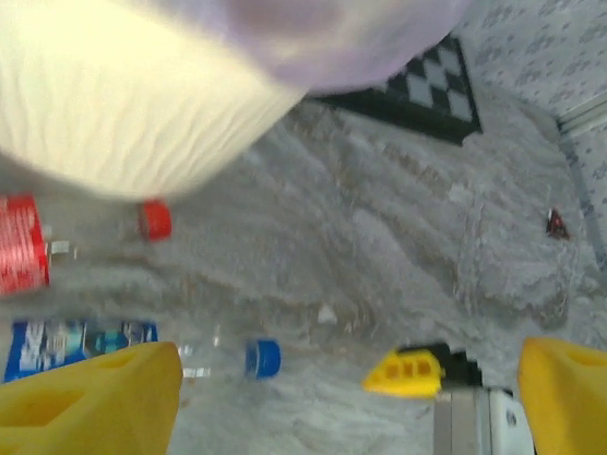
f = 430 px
| distance camera to the bottle near [44, 234] | 25.7 cm |
| the bottle near [44, 234] side-to-side offset | left 18.3 cm |
